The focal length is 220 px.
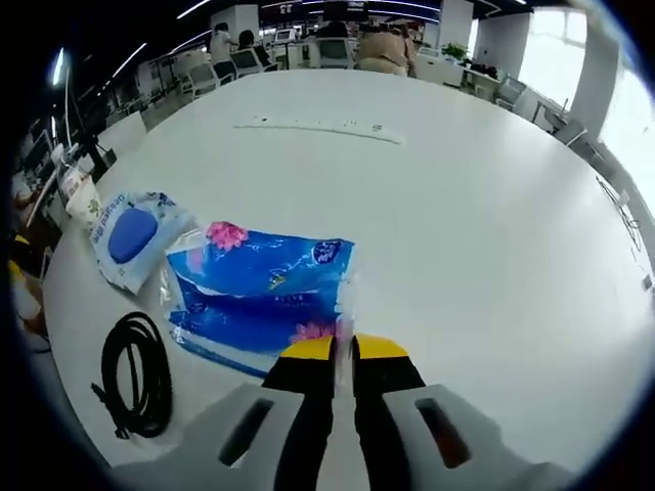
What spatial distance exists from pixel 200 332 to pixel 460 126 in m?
0.494

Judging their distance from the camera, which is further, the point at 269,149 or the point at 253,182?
the point at 269,149

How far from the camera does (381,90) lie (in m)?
0.452

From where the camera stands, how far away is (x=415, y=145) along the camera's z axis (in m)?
0.270

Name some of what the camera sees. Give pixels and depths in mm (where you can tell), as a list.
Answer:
- blue-pad packet [130,234]
- blue tissue pack [261,295]: 125 mm
- long white strip [314,126]: 301 mm
- cable [134,371]

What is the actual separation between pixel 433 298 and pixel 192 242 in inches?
7.30

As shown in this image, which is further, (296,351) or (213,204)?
(213,204)

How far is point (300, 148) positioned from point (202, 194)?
135mm

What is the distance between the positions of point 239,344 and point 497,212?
27.5cm

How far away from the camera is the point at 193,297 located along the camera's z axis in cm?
12.7

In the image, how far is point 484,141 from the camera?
12.10 inches

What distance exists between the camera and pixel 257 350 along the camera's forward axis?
117 mm

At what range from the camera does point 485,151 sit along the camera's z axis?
11.06 inches

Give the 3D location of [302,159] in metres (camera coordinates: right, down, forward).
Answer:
(-0.042, -0.094, 0.244)

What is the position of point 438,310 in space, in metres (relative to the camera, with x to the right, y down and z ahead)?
(0.071, 0.051, 0.136)

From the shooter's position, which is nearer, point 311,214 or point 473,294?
point 473,294

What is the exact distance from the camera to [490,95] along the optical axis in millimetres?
1806

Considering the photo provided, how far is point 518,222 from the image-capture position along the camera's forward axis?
0.188 metres
